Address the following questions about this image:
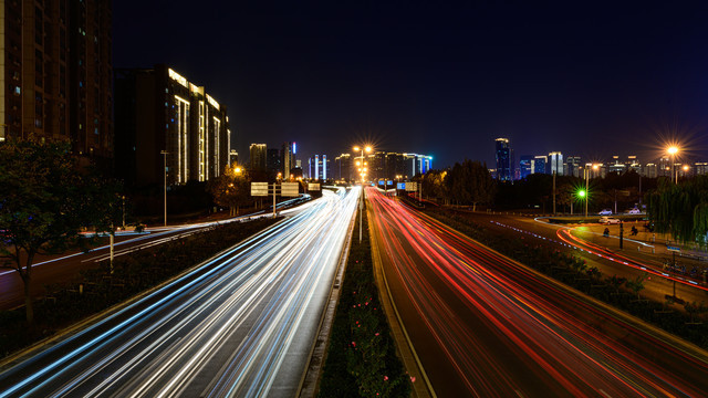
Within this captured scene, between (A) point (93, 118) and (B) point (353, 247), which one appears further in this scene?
(A) point (93, 118)

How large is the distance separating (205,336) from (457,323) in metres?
8.98

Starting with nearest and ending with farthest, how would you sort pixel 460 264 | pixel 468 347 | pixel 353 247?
pixel 468 347 < pixel 460 264 < pixel 353 247

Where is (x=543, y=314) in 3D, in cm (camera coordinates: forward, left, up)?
(1345, -755, -460)

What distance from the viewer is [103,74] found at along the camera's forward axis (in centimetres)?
7494

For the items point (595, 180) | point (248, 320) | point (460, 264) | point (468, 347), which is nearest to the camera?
point (468, 347)

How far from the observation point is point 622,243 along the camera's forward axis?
28.5 meters

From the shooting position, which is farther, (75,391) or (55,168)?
(55,168)

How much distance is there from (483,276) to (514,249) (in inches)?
260

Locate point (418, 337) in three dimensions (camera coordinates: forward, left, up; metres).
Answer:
(11.52, -2.20, -4.73)

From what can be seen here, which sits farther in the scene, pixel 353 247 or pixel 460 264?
pixel 353 247

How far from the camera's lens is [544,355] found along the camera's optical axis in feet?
33.6

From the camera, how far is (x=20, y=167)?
10727 mm

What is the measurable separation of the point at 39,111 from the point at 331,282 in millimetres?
62537

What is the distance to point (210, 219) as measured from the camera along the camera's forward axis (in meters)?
49.0

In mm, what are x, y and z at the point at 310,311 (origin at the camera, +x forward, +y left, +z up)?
(14008, 1810, -4650)

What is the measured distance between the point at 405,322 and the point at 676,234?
1863 cm

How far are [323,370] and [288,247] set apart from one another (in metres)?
19.1

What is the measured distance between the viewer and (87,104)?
222 ft

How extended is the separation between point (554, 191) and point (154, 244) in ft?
195

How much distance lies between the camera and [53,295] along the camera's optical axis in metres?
13.8

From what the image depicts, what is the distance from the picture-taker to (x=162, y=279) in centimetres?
1766

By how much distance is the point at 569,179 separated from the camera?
225ft
